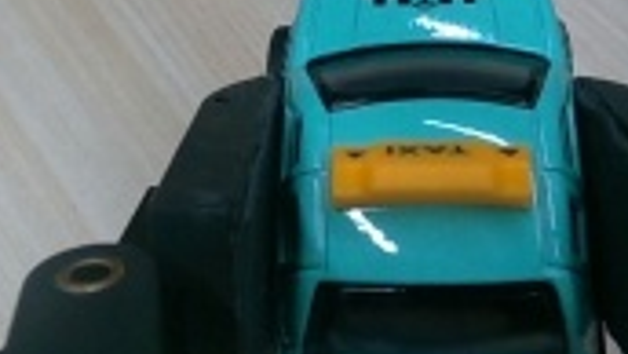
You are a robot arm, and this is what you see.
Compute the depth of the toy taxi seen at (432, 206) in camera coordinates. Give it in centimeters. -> 8.1 cm
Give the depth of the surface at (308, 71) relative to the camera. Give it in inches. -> 3.5 in
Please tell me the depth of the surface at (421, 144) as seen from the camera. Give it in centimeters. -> 8.3 cm
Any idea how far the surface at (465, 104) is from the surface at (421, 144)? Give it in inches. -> 0.3 in
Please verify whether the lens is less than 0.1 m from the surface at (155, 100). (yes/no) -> no
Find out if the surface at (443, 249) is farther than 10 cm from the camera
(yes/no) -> no
